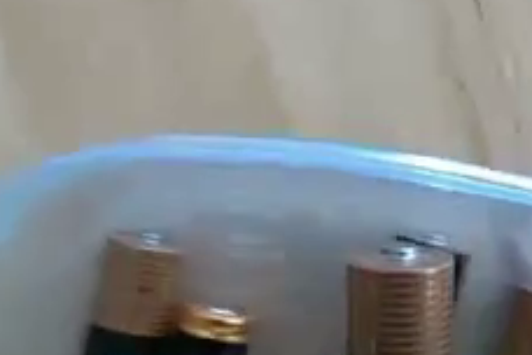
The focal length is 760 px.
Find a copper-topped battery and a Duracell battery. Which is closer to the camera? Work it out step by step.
Copper-topped battery: at (400, 276), depth ~ 9.3 cm
Duracell battery: at (136, 304), depth ~ 13.3 cm
Compare the depths: 9.3 < 13.3
Closer: copper-topped battery
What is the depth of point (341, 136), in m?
0.141
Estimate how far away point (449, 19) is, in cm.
13.9
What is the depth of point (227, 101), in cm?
14.0
